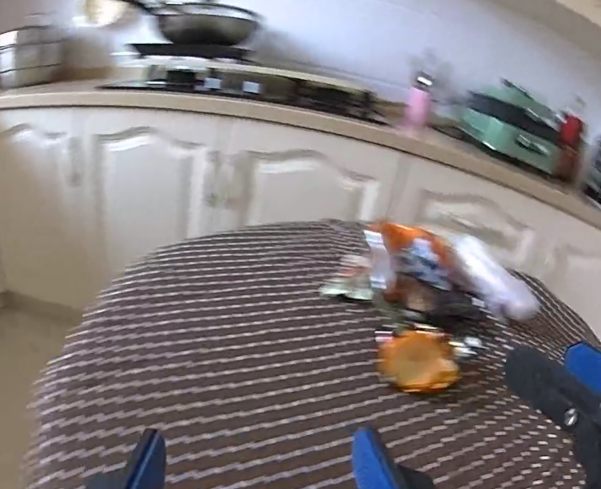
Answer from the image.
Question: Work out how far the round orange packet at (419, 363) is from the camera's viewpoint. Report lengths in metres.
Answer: 0.263 m.

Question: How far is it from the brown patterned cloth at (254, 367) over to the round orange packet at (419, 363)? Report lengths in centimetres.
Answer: It comes to 11.1 cm.

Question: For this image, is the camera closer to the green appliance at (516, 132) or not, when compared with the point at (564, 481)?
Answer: no

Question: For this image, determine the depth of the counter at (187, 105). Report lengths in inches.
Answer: About 34.8 in from the camera.

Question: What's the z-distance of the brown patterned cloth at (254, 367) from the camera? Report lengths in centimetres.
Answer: Its depth is about 26.1 cm.

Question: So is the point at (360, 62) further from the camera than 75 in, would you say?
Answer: no

